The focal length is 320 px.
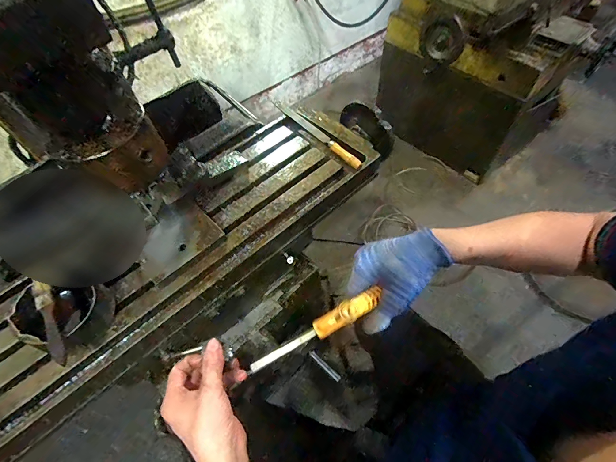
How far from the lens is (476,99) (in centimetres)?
148.5

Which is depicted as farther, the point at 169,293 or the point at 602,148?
the point at 602,148

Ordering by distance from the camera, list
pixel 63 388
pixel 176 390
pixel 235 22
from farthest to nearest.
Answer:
pixel 235 22 → pixel 63 388 → pixel 176 390

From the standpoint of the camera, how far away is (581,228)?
1.172 feet

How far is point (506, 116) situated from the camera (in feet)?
4.905

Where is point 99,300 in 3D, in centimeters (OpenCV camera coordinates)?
(-31.9, 10.6, 49.4)

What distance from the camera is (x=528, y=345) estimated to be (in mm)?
1230

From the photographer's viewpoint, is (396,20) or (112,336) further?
(396,20)

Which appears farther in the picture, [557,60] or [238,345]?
[557,60]

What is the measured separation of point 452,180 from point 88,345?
168.1cm

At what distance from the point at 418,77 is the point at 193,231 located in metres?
1.465

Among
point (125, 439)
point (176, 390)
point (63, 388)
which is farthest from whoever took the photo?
point (125, 439)

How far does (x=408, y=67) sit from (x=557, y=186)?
1015mm

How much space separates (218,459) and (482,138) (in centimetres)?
178.8

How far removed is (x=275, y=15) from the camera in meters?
1.739

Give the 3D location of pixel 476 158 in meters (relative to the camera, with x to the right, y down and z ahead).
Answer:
(0.900, -0.387, 1.729)

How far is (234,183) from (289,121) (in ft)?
0.682

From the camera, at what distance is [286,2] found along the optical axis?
174.8 cm

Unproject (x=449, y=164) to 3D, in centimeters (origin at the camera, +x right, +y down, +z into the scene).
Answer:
(79.7, -37.8, 182.3)

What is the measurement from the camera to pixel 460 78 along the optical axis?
1428mm

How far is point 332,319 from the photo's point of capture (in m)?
0.340

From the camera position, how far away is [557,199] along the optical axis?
166.1 cm

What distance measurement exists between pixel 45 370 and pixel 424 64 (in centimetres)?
168.2
